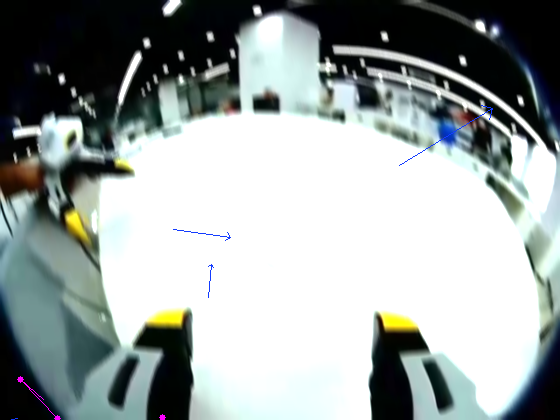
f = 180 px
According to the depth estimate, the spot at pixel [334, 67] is 3.40 metres from the camera.
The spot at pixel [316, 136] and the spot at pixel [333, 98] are 1.85 metres apart.
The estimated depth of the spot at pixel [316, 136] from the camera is 0.64 metres.
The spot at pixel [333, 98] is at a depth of 1.90 metres.
